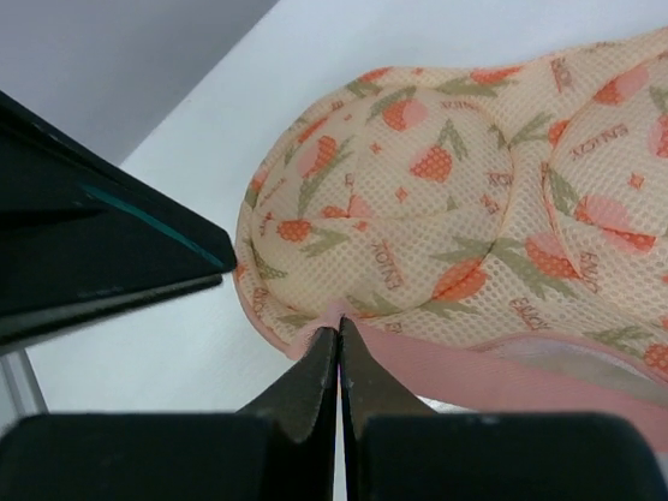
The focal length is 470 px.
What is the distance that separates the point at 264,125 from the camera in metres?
0.327

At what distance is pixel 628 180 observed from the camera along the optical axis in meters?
0.188

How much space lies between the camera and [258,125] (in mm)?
329

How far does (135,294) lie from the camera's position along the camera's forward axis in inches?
4.48

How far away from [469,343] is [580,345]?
4.5 cm

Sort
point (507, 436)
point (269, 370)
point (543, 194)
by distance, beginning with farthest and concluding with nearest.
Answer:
point (269, 370)
point (543, 194)
point (507, 436)

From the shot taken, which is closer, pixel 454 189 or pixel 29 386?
pixel 454 189

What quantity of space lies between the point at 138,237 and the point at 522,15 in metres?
0.256

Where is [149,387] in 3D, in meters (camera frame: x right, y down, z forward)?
(-0.118, 0.088, 0.303)

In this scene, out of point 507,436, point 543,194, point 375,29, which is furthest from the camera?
point 375,29

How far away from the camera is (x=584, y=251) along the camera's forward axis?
19.0 centimetres

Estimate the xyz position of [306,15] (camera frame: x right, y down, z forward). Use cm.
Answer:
(-1.9, -16.9, 34.7)

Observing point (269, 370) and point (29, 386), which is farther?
point (29, 386)

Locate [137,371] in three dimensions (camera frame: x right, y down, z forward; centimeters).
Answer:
(-12.8, 8.0, 31.0)

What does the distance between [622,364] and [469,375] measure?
0.061 metres

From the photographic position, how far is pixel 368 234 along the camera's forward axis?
22.3 centimetres

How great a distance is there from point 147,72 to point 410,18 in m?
0.214

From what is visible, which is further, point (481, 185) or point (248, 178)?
point (248, 178)

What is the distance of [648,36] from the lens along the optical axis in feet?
0.699

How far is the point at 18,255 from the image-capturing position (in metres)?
0.098

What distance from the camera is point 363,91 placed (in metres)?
0.266

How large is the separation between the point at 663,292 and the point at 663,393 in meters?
0.040

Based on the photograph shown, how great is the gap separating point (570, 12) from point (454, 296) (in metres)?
0.176
